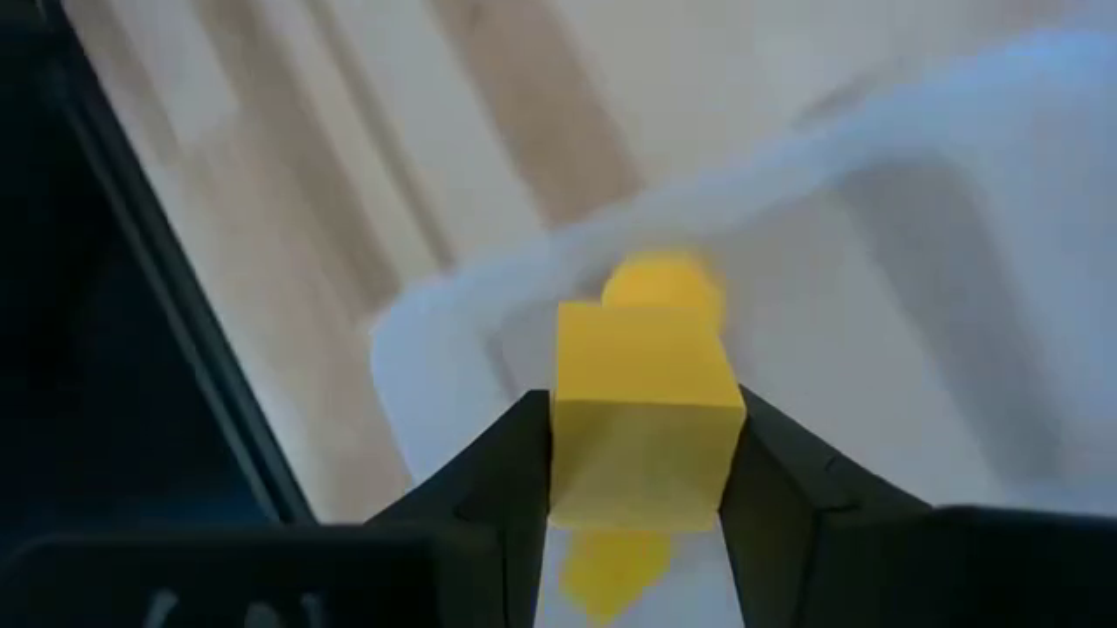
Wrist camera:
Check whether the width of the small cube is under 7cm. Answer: yes
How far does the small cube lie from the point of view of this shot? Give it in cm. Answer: 8.6
